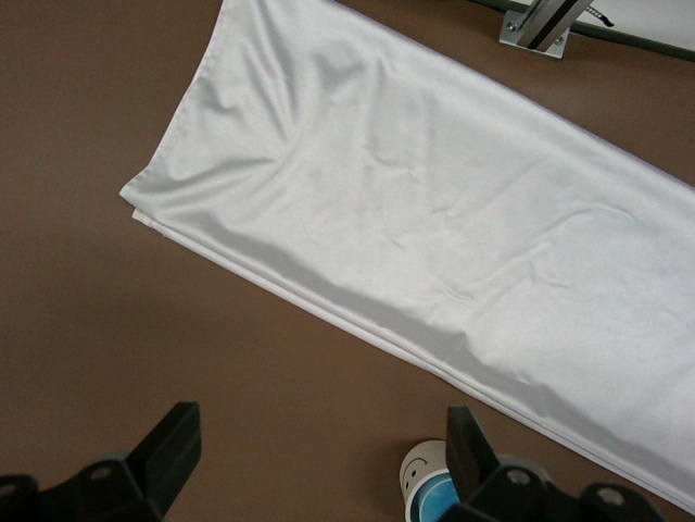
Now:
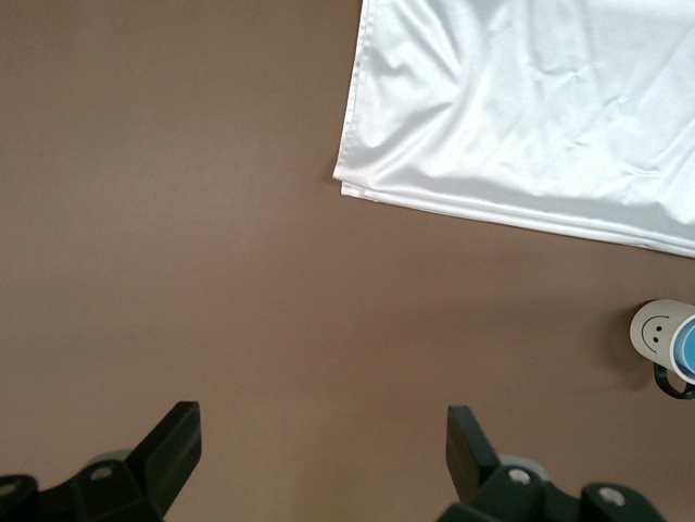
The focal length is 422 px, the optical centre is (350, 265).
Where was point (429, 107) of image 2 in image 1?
[249, 157]
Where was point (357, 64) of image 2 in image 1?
[188, 91]
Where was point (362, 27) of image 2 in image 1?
[205, 57]
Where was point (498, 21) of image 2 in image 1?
[344, 95]
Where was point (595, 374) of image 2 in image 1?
[351, 506]
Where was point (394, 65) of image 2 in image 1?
[225, 104]
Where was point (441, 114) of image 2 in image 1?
[258, 168]
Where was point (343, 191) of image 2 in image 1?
[134, 215]
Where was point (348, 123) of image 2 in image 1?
[161, 147]
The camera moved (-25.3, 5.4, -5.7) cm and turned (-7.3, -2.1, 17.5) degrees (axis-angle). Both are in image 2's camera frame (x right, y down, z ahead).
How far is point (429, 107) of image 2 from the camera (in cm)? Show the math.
Match in image 1: (249, 157)
Lens distortion: small
Corrected for the turn = (249, 157) rotated by (7.3, 2.1, -17.5) degrees = (225, 134)
Disparity in x = 225 - 429 = -204 px
Pixels from centre = 225 - 350 = -125 px
Depth = (focal length * move right - pixels from centre * move ahead) / disparity = (422 * (-25.3) - (-125) * (-5.7)) / (-204) = (-10676.6 - 712.5) / (-204) = -11389.1 / (-204) = 55.8 cm
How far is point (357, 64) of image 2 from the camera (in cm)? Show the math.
Match in image 1: (188, 91)
Lens distortion: small
Corrected for the turn = (188, 91) rotated by (7.3, 2.1, -17.5) degrees = (142, 87)
Disparity in x = 142 - 357 = -215 px
Pixels from centre = 142 - 350 = -208 px
Depth = (focal length * move right - pixels from centre * move ahead) / disparity = (422 * (-25.3) - (-208) * (-5.7)) / (-215) = (-10676.6 - 1185.6) / (-215) = -11862.2 / (-215) = 55.2 cm
